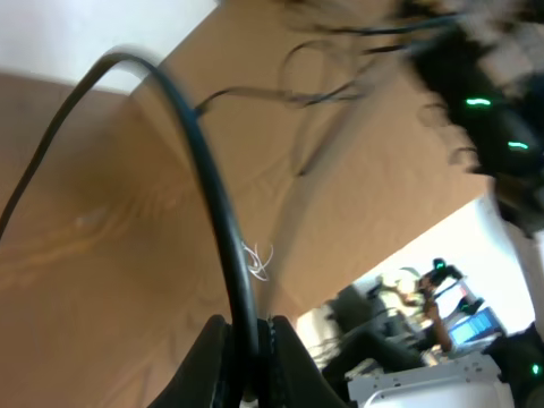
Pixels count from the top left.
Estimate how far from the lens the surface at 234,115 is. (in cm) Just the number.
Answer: 102.5
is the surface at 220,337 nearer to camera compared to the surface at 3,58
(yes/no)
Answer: Yes
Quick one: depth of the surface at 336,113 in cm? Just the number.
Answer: 99.1
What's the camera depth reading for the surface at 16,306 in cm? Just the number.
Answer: 38.1
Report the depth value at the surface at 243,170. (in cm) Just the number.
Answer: 105.1
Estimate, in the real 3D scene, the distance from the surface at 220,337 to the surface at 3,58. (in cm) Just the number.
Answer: 73.0
